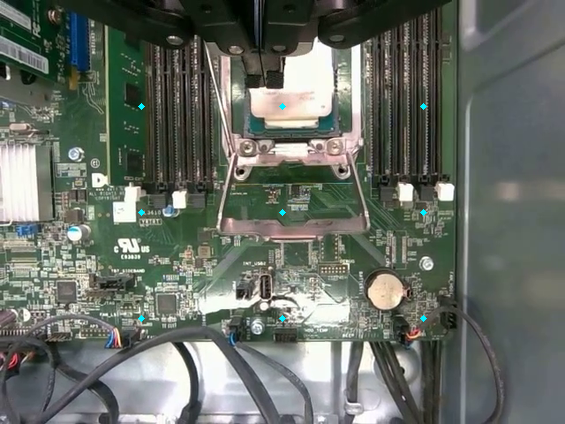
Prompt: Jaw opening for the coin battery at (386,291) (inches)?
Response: Approx. 0.9 inches.

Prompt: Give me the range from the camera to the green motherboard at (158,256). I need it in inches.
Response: Approx. 7.8 inches.

